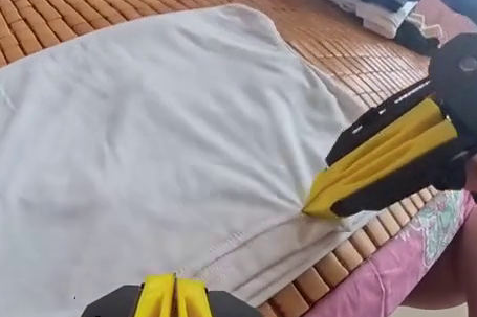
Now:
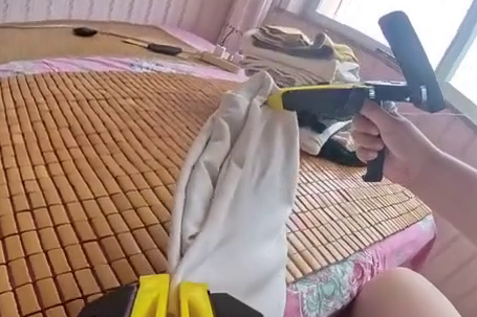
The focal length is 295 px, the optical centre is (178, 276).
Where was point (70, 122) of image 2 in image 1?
[64, 12]
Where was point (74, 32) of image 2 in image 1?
out of view
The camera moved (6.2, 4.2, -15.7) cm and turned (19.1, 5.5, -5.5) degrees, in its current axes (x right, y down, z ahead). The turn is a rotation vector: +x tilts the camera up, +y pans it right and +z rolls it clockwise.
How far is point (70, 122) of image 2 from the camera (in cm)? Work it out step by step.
Same point in image 1: (64, 12)
Lens distortion: too large to triangulate
Depth ≈ 58.7 cm
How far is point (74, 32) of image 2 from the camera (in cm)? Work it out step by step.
Same point in image 1: out of view, so can't triangulate
Depth ≈ 113.9 cm
